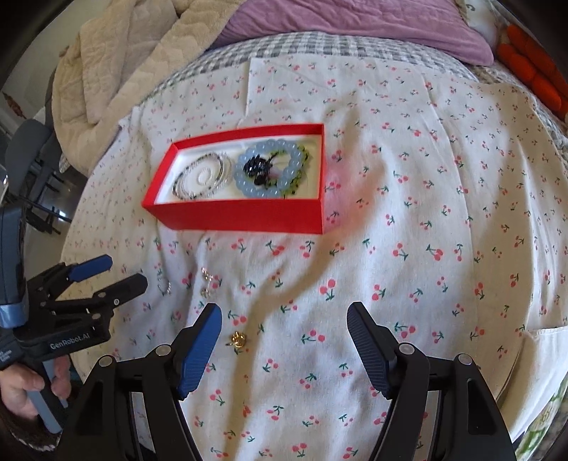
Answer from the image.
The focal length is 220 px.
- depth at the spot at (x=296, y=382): 15.2 cm.
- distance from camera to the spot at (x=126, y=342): 19.6 cm.
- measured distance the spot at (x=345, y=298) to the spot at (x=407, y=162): 16.2 cm.
